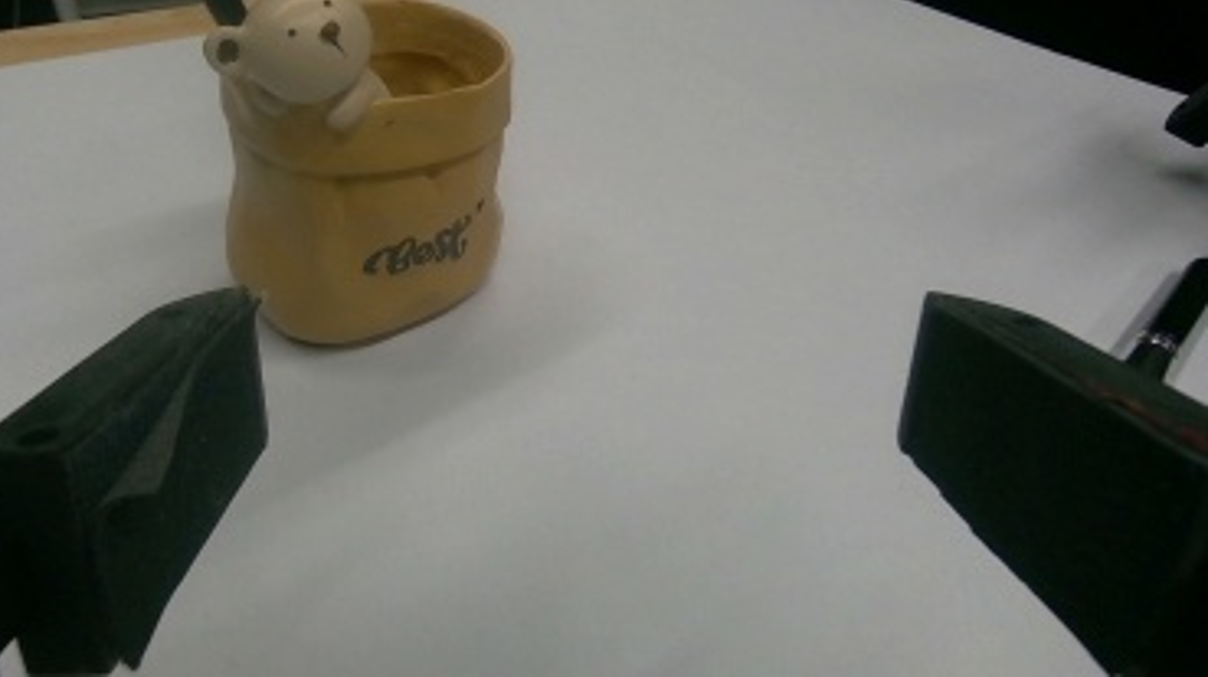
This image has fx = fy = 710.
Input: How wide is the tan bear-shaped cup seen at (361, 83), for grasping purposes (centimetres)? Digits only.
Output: 7.1
